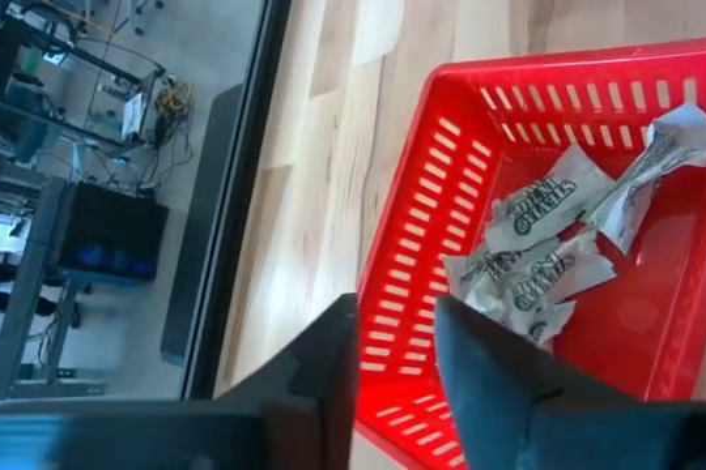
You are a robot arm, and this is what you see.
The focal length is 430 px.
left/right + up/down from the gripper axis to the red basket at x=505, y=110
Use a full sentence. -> To center the red basket at x=505, y=110 on the tool axis, the gripper moves 5.2 centimeters right and 4.6 centimeters up.
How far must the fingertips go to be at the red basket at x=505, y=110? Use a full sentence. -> The Euclidean distance from the gripper fingertips to the red basket is 11.4 centimeters.
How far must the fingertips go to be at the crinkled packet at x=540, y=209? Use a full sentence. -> The Euclidean distance from the gripper fingertips to the crinkled packet at x=540, y=209 is 10.7 centimeters.
